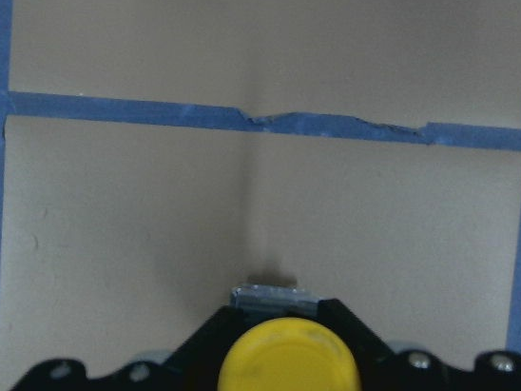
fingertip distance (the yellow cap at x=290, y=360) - 40 mm
